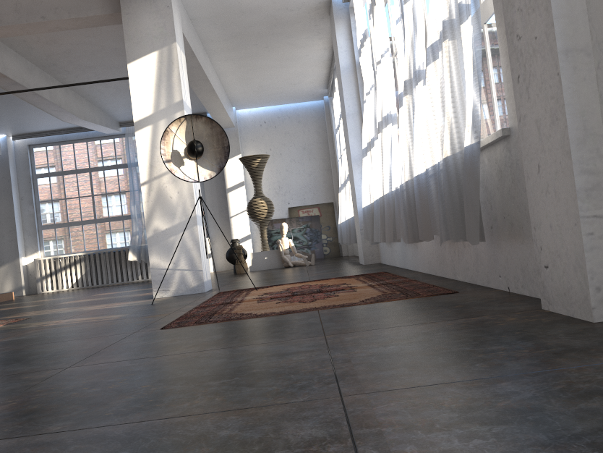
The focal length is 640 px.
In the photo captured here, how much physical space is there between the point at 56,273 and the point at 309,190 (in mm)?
6582

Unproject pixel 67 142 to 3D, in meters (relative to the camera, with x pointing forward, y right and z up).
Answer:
(16.23, -5.91, 2.13)

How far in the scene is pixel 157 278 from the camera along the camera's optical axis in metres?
7.26

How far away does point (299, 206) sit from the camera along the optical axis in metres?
16.2

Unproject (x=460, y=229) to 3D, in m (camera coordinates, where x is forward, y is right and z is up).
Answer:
(3.62, 0.90, -0.02)

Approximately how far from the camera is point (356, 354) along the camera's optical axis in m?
2.21

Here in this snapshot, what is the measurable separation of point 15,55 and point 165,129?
4.93 m

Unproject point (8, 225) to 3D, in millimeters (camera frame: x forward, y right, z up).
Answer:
(15842, -7212, 27)

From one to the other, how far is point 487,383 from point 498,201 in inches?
84.1

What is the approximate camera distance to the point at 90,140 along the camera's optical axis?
16224 millimetres

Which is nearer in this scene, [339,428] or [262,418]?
[339,428]

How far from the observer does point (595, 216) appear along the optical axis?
2.27m

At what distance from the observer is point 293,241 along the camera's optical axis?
15948mm

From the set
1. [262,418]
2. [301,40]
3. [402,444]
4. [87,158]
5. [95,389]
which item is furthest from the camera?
[87,158]

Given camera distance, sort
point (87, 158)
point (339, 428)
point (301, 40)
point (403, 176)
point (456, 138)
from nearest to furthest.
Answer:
point (339, 428), point (456, 138), point (403, 176), point (301, 40), point (87, 158)

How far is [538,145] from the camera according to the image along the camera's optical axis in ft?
8.42

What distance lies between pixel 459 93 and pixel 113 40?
787 cm

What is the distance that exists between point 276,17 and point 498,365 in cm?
901

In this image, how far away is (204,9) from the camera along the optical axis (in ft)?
30.6

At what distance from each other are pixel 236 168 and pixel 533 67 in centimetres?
1362

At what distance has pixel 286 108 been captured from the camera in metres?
16.3

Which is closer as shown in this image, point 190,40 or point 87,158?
point 190,40

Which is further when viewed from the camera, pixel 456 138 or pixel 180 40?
pixel 180 40
